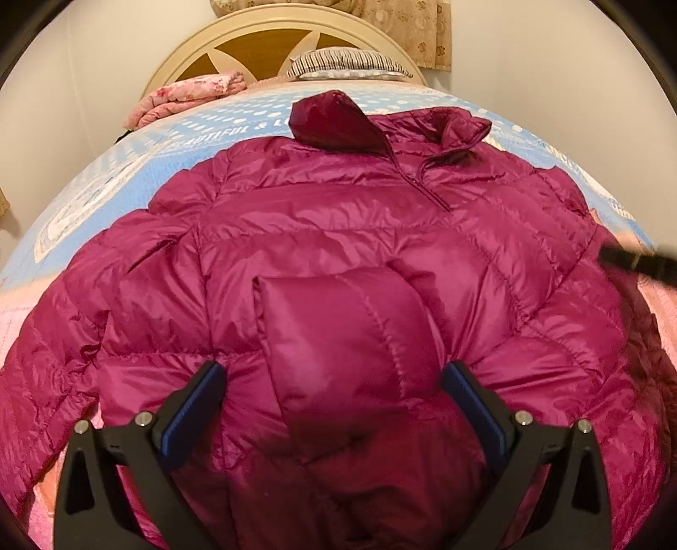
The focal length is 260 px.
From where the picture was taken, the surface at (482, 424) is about 7 centimetres away.
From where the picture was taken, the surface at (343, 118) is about 19 centimetres away.
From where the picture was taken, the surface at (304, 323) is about 9 centimetres away.
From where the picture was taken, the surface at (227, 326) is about 10 centimetres away.
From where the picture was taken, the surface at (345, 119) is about 19 centimetres away.
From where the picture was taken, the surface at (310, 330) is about 9 centimetres away.
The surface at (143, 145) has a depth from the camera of 46 centimetres.
